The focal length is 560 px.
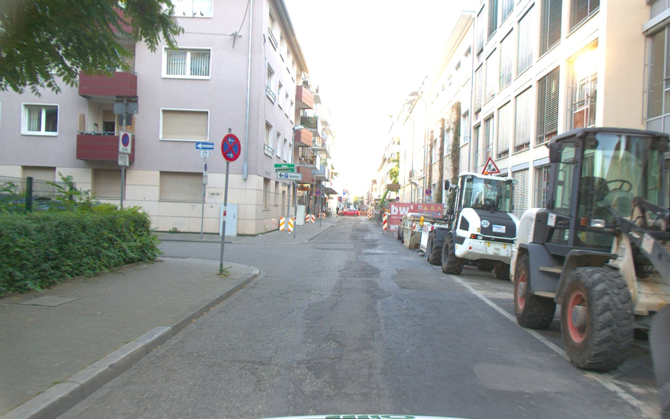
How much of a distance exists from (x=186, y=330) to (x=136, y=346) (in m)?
1.18

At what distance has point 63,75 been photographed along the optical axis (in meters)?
10.9

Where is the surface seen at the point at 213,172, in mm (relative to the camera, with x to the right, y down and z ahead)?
(-5925, -1508, 26360)

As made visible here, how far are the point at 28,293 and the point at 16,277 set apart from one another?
1.50ft

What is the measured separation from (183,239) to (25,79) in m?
16.0

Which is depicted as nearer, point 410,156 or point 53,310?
point 53,310

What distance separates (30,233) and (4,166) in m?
21.2

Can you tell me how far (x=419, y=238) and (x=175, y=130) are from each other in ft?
41.6

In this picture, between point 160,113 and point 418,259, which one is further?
point 160,113

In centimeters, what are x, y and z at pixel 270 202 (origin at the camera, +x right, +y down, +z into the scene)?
(-382, -17, 3063)

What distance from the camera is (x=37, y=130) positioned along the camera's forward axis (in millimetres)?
27140

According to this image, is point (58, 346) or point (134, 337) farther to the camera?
point (134, 337)

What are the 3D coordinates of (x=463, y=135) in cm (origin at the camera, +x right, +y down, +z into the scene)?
(838, -459, 3848)

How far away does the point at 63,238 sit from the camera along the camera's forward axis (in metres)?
9.29

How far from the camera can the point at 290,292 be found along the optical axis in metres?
11.3

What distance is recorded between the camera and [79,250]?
969cm

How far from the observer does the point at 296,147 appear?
138ft

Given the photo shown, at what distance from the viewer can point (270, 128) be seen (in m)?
29.6

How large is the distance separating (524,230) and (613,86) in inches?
360

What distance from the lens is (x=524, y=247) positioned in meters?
8.79

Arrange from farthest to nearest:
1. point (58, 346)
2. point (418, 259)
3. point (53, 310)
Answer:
point (418, 259)
point (53, 310)
point (58, 346)

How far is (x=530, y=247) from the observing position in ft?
27.8

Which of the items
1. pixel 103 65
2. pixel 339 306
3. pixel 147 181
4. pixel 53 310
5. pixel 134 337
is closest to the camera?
pixel 134 337
